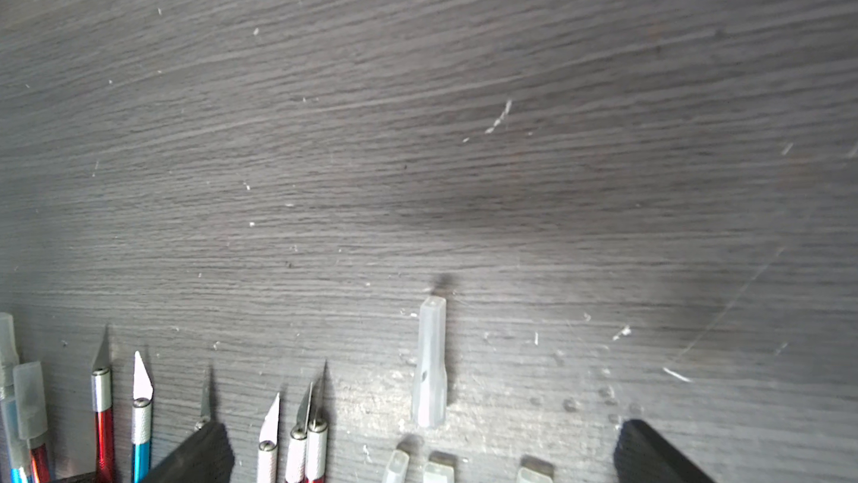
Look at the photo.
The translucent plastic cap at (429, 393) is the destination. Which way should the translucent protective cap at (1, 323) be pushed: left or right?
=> right
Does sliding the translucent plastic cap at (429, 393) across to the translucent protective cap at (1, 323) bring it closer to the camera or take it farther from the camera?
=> farther
